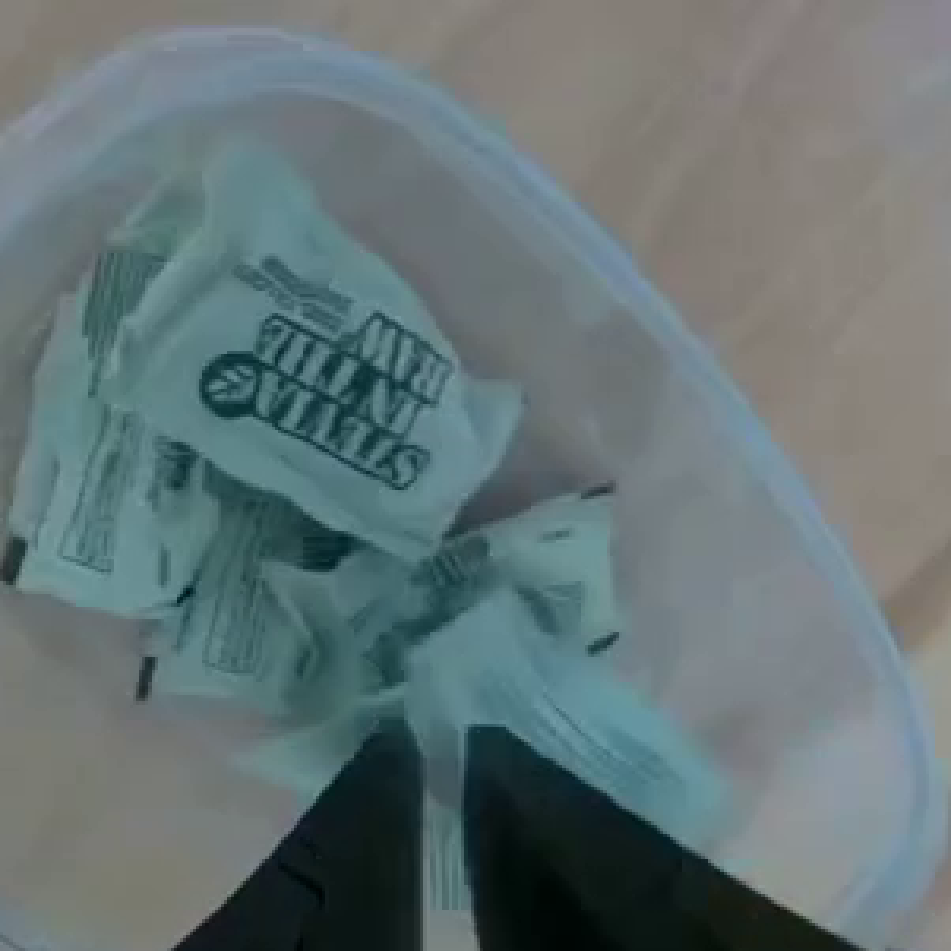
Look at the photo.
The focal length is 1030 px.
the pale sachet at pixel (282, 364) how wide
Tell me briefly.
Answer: About 1.2 inches, judging by the image.
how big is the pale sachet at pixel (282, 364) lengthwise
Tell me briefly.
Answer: I'd put the pale sachet at pixel (282, 364) at 1.9 inches.
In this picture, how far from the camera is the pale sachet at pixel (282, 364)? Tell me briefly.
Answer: Its depth is about 4.6 inches.
